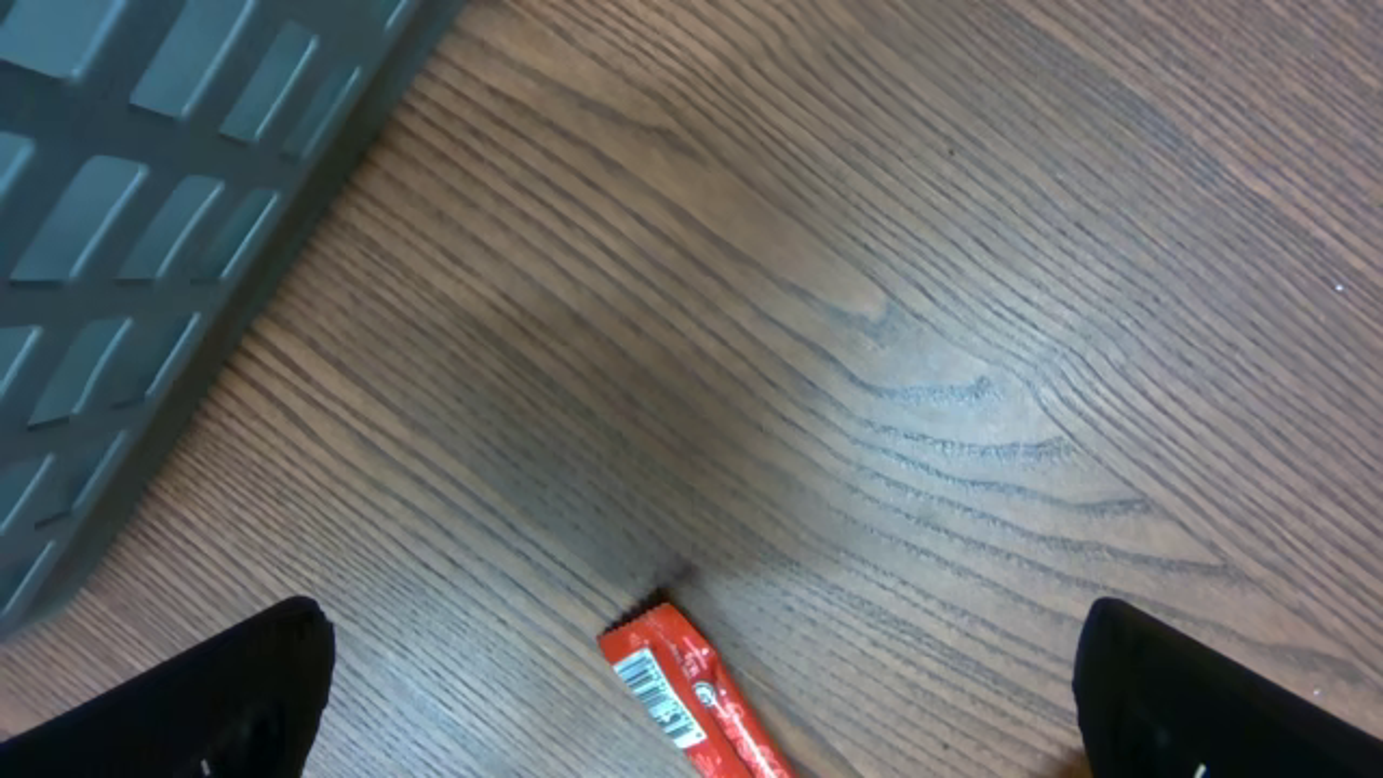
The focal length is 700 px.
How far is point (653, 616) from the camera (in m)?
0.22
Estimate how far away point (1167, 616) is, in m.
0.22
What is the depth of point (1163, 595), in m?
0.22
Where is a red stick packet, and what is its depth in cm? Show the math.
Location: (660, 655)
Edges: (664, 731), (730, 678)
Apparent span = sqrt((730 - 664)**2 + (731 - 678)**2) = 85 px
True span ~ 2.6 cm
Depth = focal length * true span / apparent span = 700 * 2.6 / 85 = 21.4 cm
